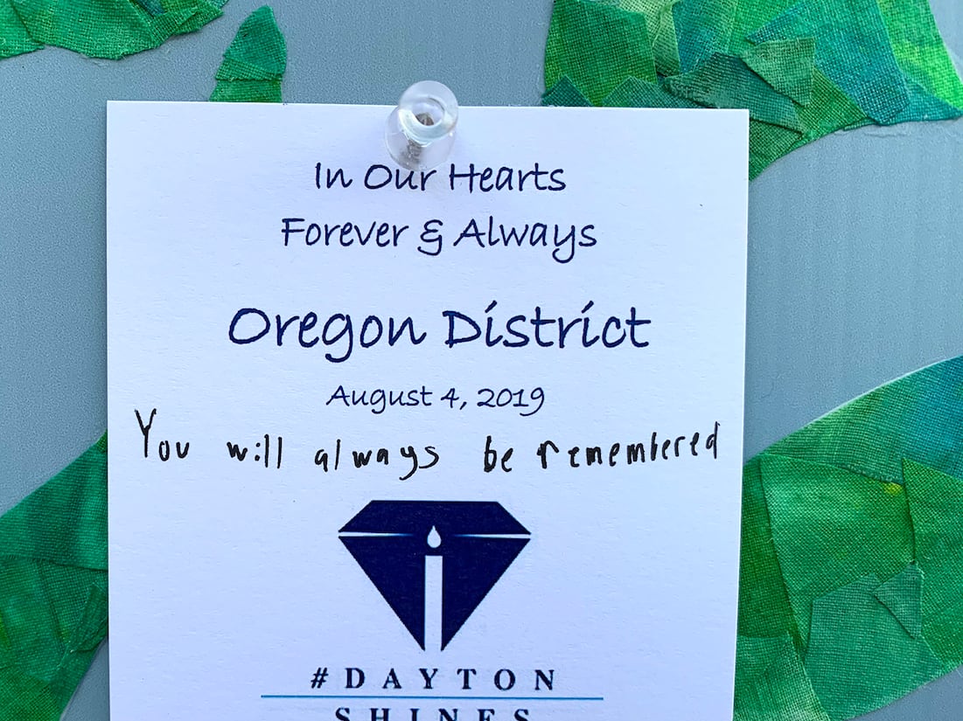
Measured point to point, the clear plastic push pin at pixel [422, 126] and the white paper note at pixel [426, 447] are 4.7 centimeters apart.
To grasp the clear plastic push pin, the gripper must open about 0.9 centimeters.
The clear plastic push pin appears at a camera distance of 16.5 centimeters.
